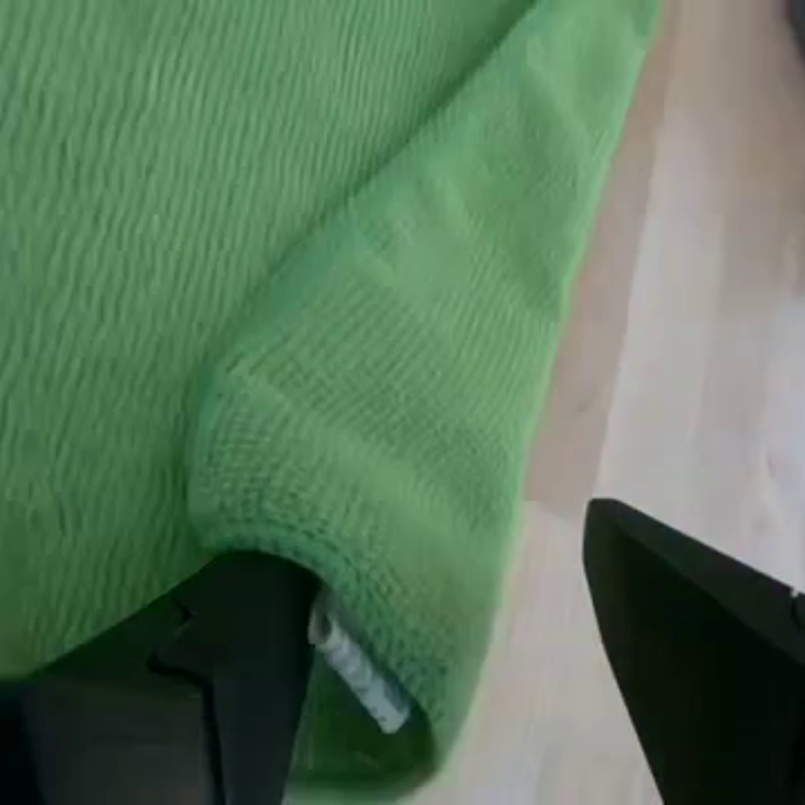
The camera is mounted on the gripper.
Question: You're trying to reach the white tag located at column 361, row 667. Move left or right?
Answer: left

